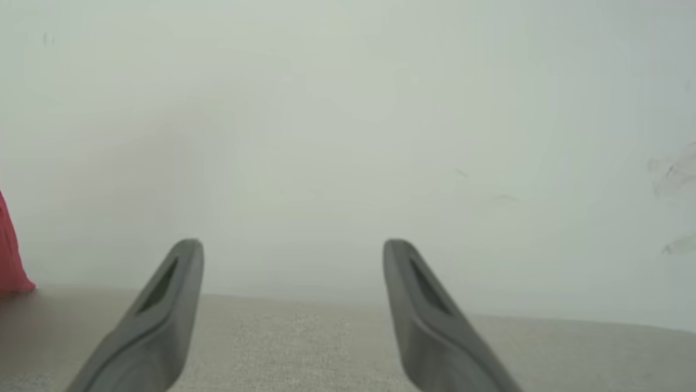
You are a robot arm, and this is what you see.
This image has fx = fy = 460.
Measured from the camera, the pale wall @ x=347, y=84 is 20.4 in away.
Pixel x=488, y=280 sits 22.7 in from the camera.
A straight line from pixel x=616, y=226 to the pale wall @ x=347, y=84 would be 13.7 in long.
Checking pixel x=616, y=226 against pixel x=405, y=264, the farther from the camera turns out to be pixel x=616, y=226.
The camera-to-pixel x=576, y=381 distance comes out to 13.2 in.
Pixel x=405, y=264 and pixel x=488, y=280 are 20.2 in apart.
